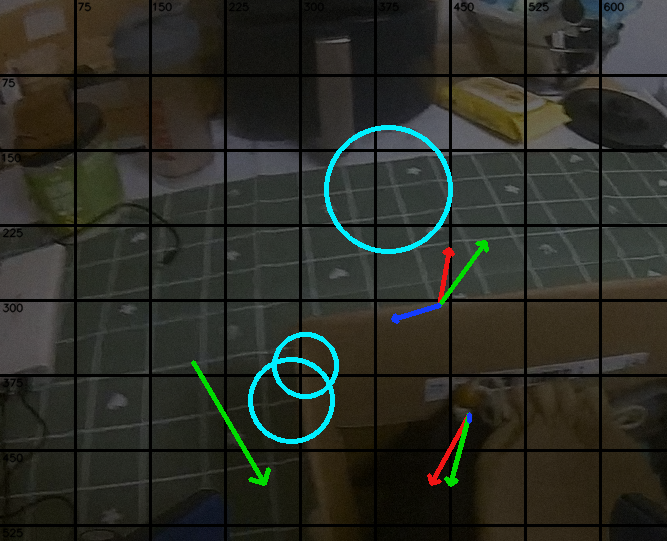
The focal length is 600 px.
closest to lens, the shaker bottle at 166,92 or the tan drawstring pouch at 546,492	tan drawstring pouch
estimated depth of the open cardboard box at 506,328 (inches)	10.9
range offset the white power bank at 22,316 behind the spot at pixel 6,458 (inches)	3.3
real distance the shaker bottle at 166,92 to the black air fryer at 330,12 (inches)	7.6
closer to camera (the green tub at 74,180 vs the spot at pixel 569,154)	green tub at 74,180
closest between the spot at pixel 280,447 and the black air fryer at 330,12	spot at pixel 280,447
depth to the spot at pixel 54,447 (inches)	16.5
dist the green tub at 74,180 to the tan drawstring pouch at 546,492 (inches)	20.1
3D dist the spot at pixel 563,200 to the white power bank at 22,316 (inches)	21.5
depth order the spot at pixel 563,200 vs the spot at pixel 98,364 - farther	spot at pixel 563,200
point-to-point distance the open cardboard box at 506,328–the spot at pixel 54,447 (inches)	13.9
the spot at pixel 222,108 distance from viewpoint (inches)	30.5
